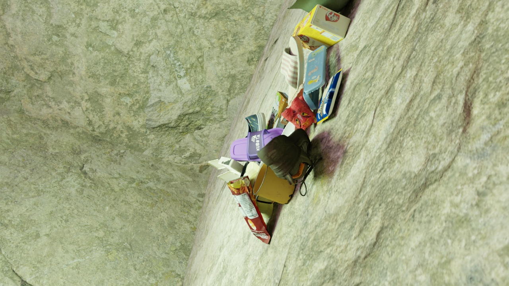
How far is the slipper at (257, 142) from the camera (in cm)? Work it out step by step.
Edges: (231, 144), (281, 134)
Actual span across the view ~ 17.9 cm
Span in the image = sqrt((281 - 231)**2 + (144 - 134)**2) = 51 px
Focal length ~ 360 px
Depth = focal length * actual span / span in the image = 360 * 17.9 / 51 = 126.4 cm
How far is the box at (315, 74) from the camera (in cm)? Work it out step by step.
Edges: (319, 46), (313, 111)
Actual span across the view ~ 18.5 cm
Span in the image = sqrt((319 - 313)**2 + (111 - 46)**2) = 65 px
Depth = focal length * actual span / span in the image = 360 * 18.5 / 65 = 102.5 cm
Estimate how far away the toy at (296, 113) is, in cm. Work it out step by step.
Edges: (291, 102), (315, 122)
Actual span across the view ~ 9.0 cm
Span in the image = sqrt((315 - 291)**2 + (122 - 102)**2) = 31 px
Depth = focal length * actual span / span in the image = 360 * 9.0 / 31 = 104.5 cm
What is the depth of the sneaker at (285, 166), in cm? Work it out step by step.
Edges: (259, 150), (305, 194)
Actual span across the view ~ 15.8 cm
Span in the image = sqrt((305 - 259)**2 + (194 - 150)**2) = 64 px
Depth = focal length * actual span / span in the image = 360 * 15.8 / 64 = 88.9 cm
